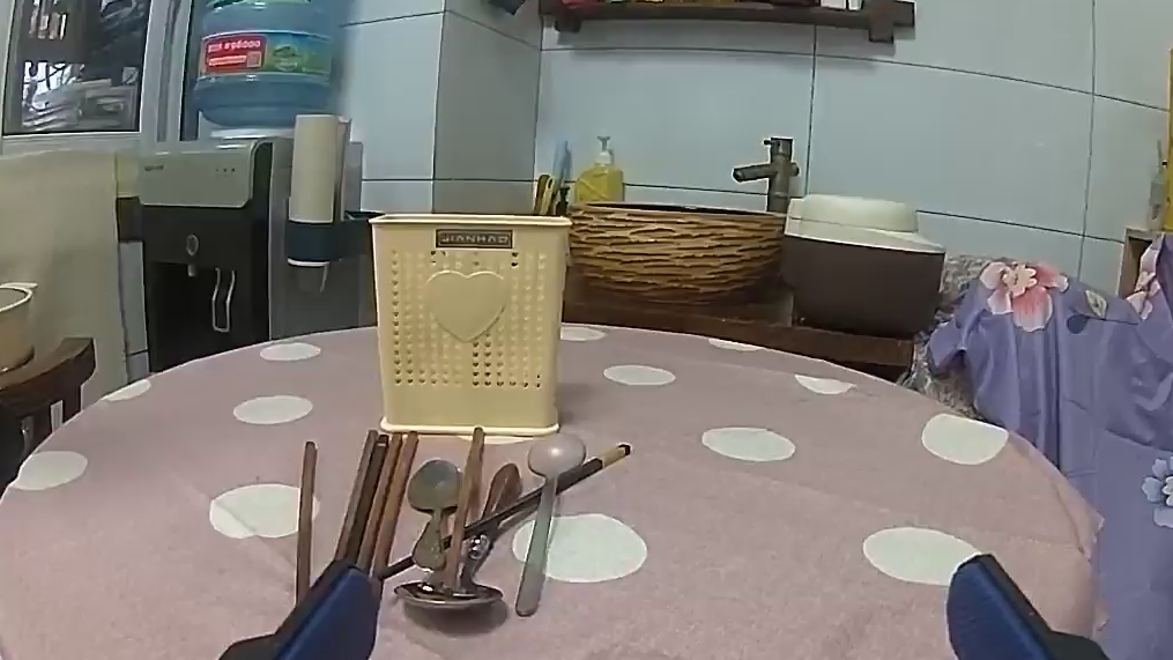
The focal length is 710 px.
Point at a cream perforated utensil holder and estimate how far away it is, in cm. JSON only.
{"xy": [473, 289], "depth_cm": 48.3}
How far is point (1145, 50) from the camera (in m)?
1.133
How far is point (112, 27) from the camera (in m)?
0.939
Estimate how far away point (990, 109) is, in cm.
126.6
